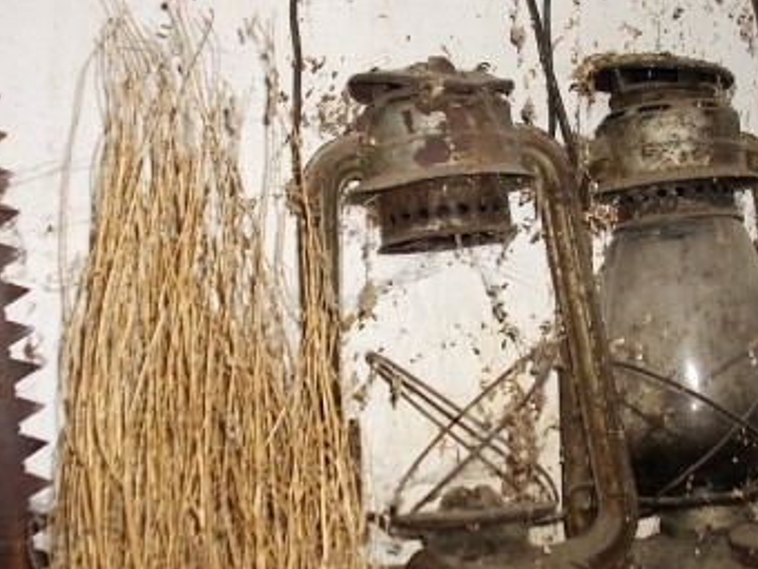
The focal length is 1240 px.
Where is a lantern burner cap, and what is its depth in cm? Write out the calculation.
Location: (424, 81)
Endpoints: (346, 83), (507, 79)
Size in pixels = √((507 - 346)² + (83 - 79)²) = 161 px
True size ≈ 7.3 cm
Depth = focal length × true size / size in pixels = 1240 × 7.3 / 161 = 56.2 cm
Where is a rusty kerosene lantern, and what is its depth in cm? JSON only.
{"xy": [469, 532], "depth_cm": 54.6}
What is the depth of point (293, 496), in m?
0.538
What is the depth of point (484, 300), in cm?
65.2
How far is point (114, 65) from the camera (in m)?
0.583
